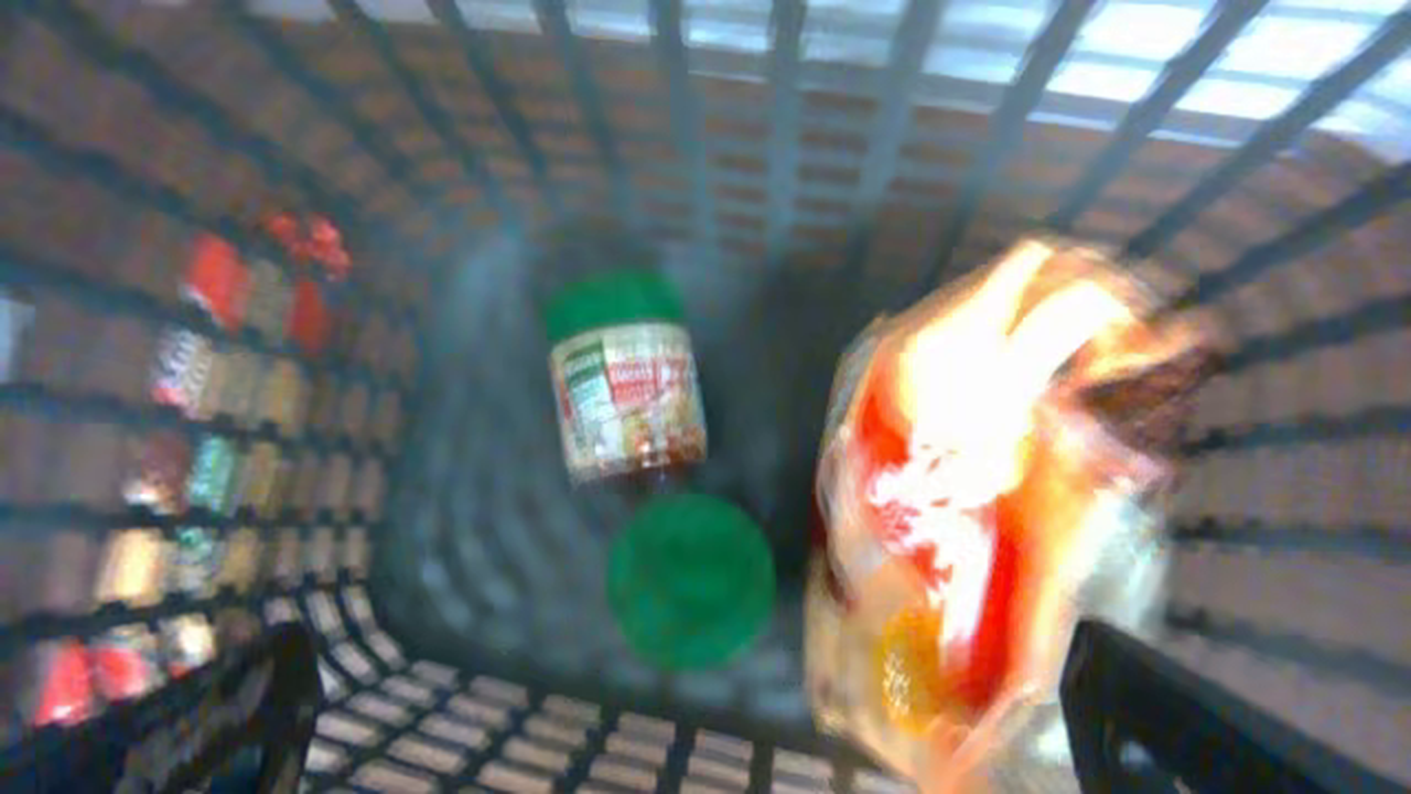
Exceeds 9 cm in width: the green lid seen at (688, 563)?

No

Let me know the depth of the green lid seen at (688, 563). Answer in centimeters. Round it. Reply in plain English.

From the lens, the green lid seen at (688, 563) is about 28 cm away.

